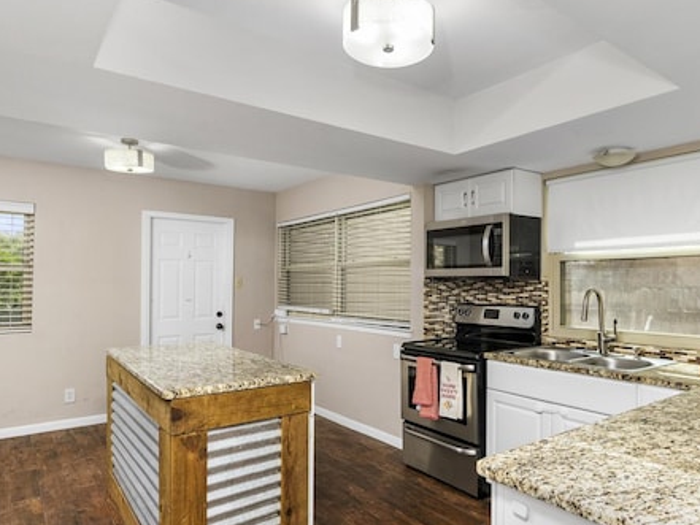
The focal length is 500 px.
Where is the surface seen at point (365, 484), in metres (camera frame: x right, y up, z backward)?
(0.11, -1.48, -3.28)

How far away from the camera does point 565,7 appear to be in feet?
4.89

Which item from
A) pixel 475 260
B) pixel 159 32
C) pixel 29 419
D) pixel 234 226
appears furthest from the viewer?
pixel 234 226

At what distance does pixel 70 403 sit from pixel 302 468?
3273 millimetres

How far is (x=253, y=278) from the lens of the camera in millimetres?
5796

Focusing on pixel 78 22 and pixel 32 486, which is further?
pixel 32 486

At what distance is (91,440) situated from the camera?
4.31m

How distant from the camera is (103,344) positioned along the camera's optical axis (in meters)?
4.85

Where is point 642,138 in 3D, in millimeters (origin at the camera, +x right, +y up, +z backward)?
(1574, 665, -2588)

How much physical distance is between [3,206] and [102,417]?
2019 millimetres

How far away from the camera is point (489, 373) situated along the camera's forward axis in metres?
3.06

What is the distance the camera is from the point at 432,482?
3274 millimetres

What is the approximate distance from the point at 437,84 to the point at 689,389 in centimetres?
196

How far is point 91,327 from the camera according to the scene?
4.80m

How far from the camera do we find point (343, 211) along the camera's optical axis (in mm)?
4887

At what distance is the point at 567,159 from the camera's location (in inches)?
120

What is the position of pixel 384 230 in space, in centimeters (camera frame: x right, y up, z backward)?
(33, 28, -448)

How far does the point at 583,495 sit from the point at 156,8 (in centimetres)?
222

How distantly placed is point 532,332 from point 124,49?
2784mm

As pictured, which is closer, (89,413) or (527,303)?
(527,303)

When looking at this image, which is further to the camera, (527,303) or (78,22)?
(527,303)

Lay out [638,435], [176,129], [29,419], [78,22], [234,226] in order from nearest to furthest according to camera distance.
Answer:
[638,435] < [78,22] < [176,129] < [29,419] < [234,226]

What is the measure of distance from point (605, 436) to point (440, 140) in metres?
2.06
